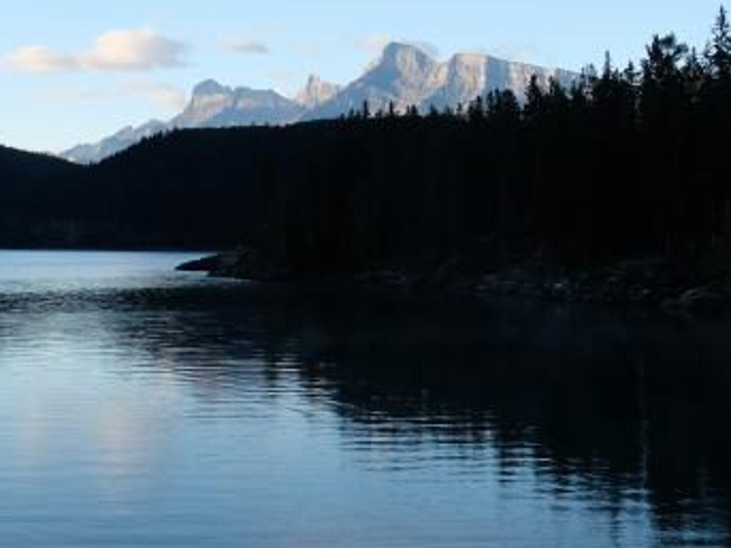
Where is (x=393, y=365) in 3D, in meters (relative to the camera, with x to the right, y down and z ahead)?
(1.38, 4.94, 80.34)

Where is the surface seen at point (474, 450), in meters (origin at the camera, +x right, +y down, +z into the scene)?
(3.51, 5.86, 49.75)

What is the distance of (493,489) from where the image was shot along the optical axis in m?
42.2

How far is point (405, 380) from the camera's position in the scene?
7245 cm

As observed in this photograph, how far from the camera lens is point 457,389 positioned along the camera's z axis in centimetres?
6874

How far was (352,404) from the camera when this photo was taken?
206 ft

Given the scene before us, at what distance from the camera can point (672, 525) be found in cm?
3743

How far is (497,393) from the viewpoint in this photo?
66841mm

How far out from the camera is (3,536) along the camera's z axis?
35174 mm

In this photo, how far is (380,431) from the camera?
54.4 meters

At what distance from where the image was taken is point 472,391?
2665 inches
